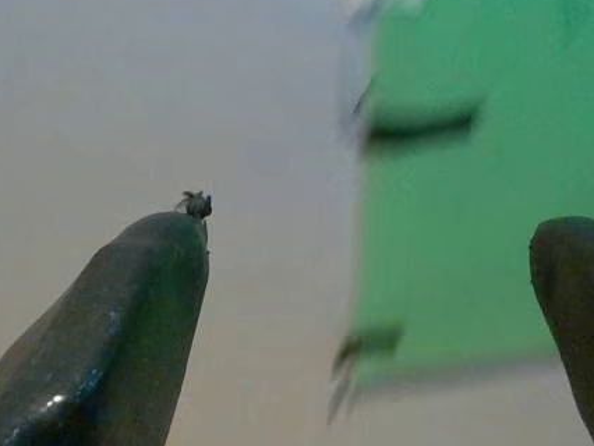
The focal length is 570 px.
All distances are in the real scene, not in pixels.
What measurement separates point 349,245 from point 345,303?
43 millimetres

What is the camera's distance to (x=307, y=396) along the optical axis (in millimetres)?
415

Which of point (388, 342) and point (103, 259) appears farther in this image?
point (388, 342)

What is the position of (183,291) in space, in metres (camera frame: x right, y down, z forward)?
(-0.017, 0.010, 0.086)

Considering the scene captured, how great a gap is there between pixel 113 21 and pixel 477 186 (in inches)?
8.72

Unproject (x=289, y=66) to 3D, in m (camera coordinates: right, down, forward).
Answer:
(-0.004, -0.082, 0.293)

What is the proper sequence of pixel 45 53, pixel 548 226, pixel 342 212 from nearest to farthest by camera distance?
pixel 548 226 → pixel 45 53 → pixel 342 212

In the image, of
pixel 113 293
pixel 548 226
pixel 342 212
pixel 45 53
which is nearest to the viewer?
pixel 113 293

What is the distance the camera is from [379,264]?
36.1 cm

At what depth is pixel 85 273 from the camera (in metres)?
0.077

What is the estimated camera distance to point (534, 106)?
31.7 cm

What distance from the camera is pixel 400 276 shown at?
1.204 feet

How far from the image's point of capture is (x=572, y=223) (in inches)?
3.57

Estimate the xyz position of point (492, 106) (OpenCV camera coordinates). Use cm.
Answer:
(11.1, -6.6, 31.4)

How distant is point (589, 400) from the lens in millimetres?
82

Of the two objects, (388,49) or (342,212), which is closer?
(388,49)

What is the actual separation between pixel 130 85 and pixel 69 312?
242 mm

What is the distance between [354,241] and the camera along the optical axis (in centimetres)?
35.1

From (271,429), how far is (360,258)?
15.7 centimetres

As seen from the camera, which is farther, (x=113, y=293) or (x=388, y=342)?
(x=388, y=342)

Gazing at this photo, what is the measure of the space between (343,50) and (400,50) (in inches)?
1.19

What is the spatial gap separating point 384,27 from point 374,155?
0.238 feet

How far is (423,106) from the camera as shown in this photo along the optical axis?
1.014 feet
